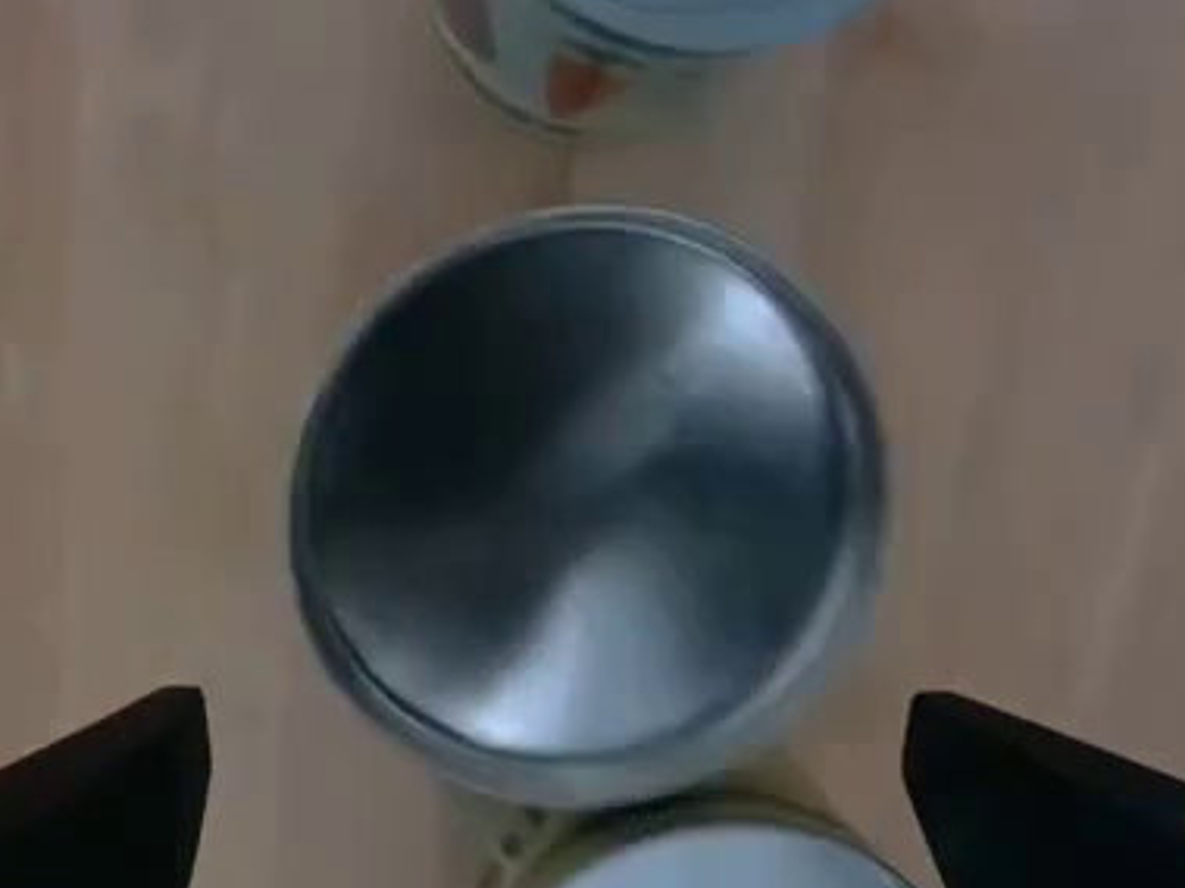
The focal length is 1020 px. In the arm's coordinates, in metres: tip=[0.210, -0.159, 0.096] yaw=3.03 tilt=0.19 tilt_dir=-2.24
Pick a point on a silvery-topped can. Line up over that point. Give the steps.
Silvery-topped can: pixel (589, 60)
Going straight down, the gripper lands at: (553, 699)
Offset right in the image ≈ 0.007 m
Offset up in the image ≈ 0.079 m
Image right, in the arm's axes = (cos(yaw), sin(yaw)) = (cos(3.03), sin(3.03)) = (-0.994, 0.111)
Image up, in the arm's axes = (-sin(yaw), cos(yaw)) = (-0.111, -0.994)
Move = offset right · image right + offset up · image up = 0.007 · (-0.994, 0.111) + 0.079 · (-0.111, -0.994) = (-0.016, -0.078) m
Target = tip + move = (0.210, -0.159) + (-0.016, -0.078) = (0.194, -0.237) m
Distance to move = √((-0.016)² + (-0.078)²) = 0.080 m
Already lined up (within 0.02 m)? 0.080 ≥ 0.02, so no
